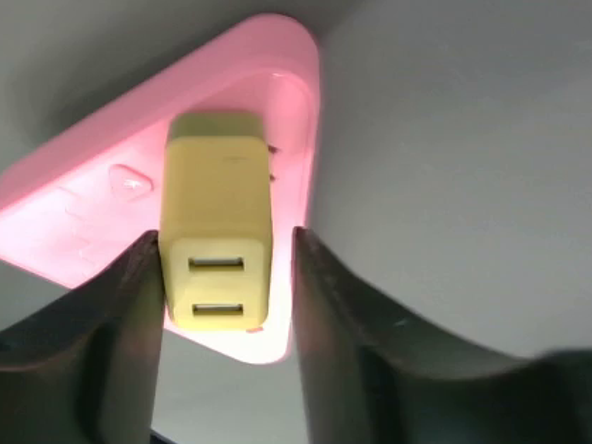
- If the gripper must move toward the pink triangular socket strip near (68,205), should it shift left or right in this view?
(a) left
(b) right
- a
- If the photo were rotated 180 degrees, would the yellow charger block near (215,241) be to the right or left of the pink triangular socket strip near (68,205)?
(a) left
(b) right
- a
